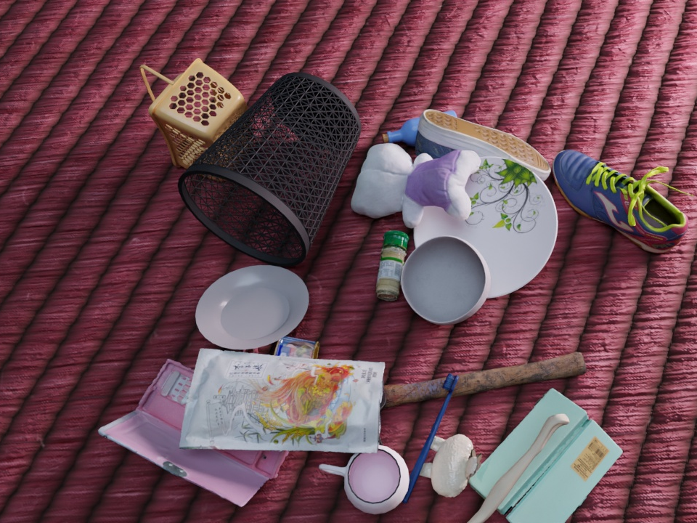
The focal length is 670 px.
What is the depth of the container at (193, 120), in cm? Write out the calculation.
Edge pixels: (142, 64), (191, 165)
Physical span across the view ≈ 18.5 cm
Span in pixels = √((191 − 142)² + (165 − 64)²) = 112 px
Distance from the camera = focal length × physical span / span in pixels = 670 × 18.5 / 112 = 110.7 cm
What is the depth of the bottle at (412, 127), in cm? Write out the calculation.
Edge pixels: (391, 142), (452, 110)
Physical span across the view ≈ 11.9 cm
Span in pixels = √((452 − 391)² + (142 − 110)²) = 69 px
Distance from the camera = focal length × physical span / span in pixels = 670 × 11.9 / 69 = 115.6 cm
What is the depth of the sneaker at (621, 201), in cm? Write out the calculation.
Edge pixels: (553, 170), (690, 195)
Physical span across the view ≈ 22.3 cm
Span in pixels = √((690 − 553)² + (195 − 170)²) = 139 px
Distance from the camera = focal length × physical span / span in pixels = 670 × 22.3 / 139 = 107.5 cm
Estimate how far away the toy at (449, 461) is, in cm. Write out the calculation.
Edge pixels: (462, 434), (439, 494)
Physical span across the view ≈ 9.0 cm
Span in pixels = √((462 − 439)² + (494 − 434)²) = 64 px
Distance from the camera = focal length × physical span / span in pixels = 670 × 9.0 / 64 = 94.2 cm
